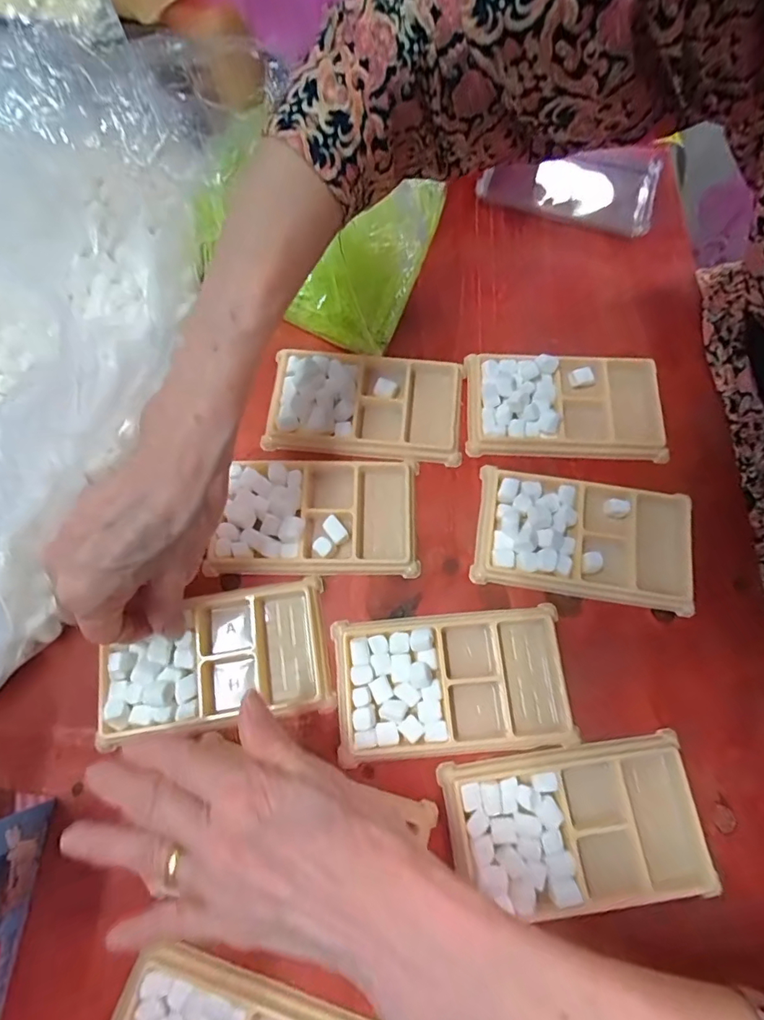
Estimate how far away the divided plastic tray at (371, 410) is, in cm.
34.0
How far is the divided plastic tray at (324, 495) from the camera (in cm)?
31.8
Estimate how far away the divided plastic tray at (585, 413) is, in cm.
33.9
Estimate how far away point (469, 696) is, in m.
0.281
